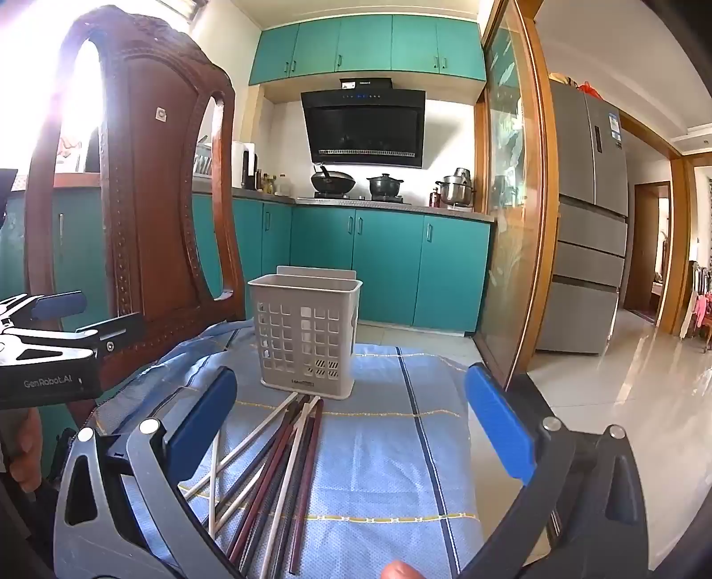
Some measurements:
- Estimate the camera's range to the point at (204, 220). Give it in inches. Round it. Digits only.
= 37
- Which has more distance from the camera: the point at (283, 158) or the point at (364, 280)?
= point at (283, 158)
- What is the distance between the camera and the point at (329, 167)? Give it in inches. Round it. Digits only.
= 82
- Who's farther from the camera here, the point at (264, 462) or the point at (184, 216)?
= point at (184, 216)
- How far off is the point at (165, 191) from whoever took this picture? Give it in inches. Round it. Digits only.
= 13
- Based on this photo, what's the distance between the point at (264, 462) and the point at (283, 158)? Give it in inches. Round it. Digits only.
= 94
